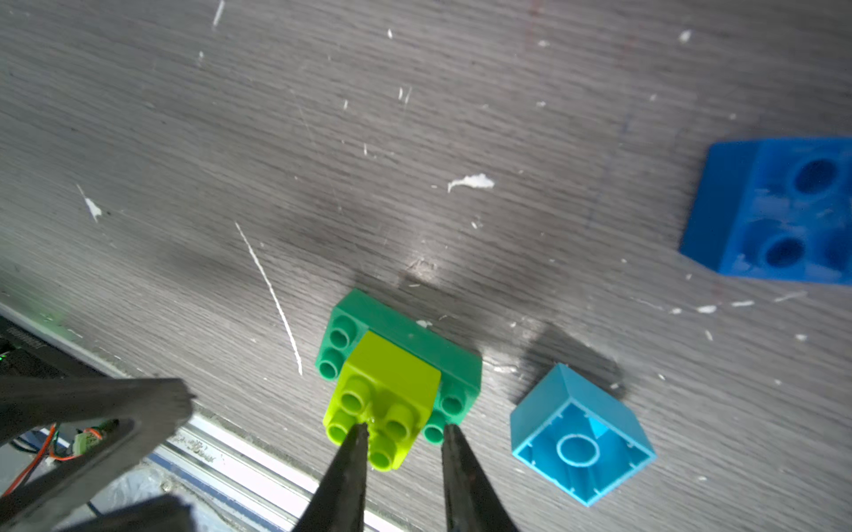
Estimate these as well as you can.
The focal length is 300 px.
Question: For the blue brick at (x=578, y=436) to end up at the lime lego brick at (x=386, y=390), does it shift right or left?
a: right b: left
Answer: b: left

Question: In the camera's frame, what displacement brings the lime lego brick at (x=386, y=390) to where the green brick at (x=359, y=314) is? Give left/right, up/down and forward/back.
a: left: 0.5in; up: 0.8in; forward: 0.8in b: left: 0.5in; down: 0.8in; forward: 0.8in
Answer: a: left: 0.5in; up: 0.8in; forward: 0.8in

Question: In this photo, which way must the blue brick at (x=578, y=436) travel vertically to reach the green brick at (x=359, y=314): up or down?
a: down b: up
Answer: b: up

